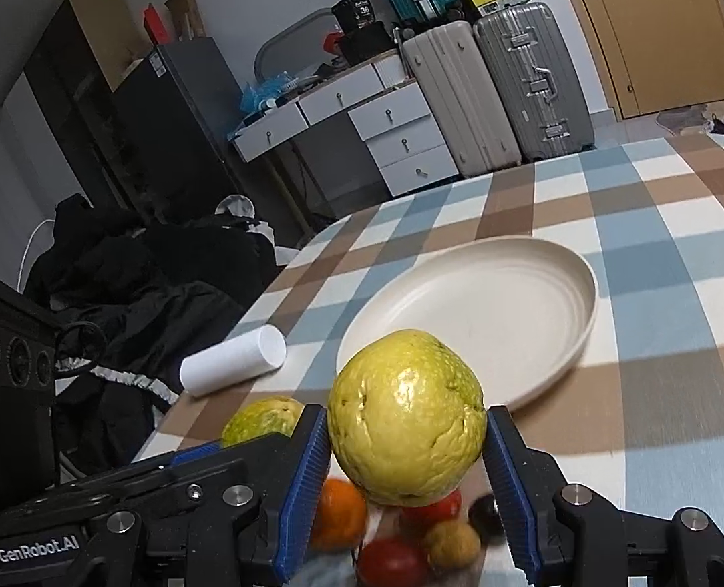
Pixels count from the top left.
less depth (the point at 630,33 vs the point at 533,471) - The point at 533,471.
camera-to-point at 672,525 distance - 5 cm.
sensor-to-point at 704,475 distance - 13 cm.
